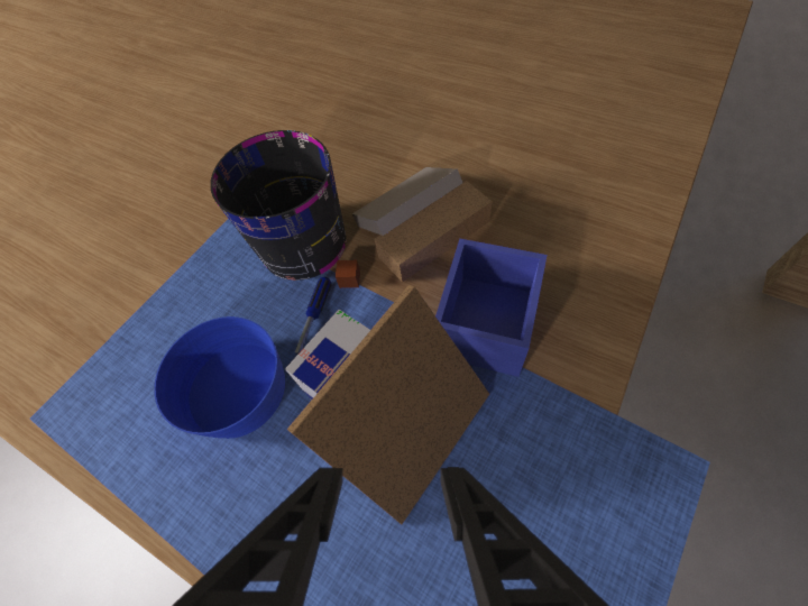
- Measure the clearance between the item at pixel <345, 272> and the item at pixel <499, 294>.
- approx. 10.6cm
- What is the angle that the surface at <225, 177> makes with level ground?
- approx. 86°
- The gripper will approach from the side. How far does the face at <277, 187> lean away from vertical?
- approx. 4°
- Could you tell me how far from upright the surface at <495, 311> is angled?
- approx. 90°
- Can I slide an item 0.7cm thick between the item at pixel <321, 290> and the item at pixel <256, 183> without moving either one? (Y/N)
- Y
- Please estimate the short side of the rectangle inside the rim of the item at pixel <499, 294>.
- approx. 7.4cm
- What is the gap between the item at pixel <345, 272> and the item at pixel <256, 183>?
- approx. 1.2cm
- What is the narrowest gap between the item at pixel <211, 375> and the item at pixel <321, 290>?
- approx. 1.6cm
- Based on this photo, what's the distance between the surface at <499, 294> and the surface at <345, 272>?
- approx. 17.1cm
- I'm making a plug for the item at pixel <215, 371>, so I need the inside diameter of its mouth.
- approx. 11.4cm
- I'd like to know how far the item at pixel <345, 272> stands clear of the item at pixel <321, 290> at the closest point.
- approx. 0.8cm
